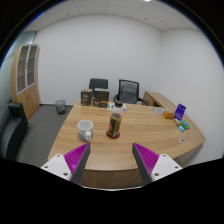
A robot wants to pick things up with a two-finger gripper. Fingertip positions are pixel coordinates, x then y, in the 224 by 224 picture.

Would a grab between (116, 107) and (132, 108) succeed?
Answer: No

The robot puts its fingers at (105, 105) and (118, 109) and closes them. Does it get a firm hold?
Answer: No

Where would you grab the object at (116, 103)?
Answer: [[110, 105], [126, 108]]

